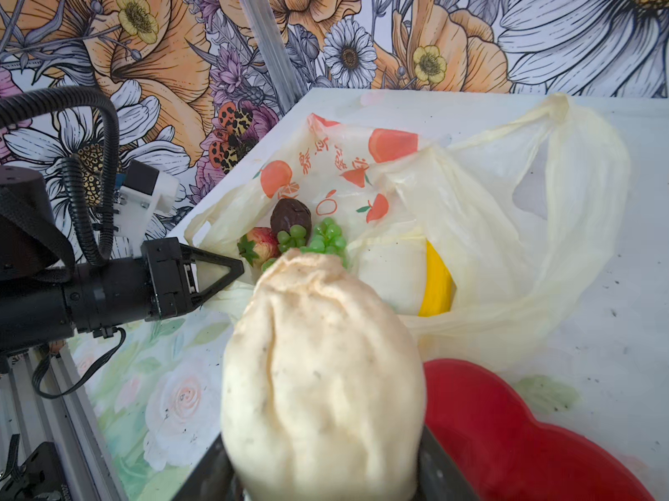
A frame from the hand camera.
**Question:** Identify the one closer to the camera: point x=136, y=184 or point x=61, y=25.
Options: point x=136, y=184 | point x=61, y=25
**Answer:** point x=136, y=184

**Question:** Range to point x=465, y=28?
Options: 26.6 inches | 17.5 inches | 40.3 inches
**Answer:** 17.5 inches

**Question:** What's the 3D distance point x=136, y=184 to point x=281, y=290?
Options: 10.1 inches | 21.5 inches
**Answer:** 10.1 inches

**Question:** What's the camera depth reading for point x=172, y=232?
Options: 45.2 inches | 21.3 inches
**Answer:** 21.3 inches

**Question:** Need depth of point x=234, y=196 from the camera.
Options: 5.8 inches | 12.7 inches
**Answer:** 12.7 inches

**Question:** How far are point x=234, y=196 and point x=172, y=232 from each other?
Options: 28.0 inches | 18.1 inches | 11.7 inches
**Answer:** 11.7 inches

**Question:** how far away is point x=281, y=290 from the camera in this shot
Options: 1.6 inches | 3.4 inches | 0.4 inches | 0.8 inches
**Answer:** 3.4 inches

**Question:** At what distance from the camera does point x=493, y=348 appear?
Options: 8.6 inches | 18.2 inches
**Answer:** 8.6 inches

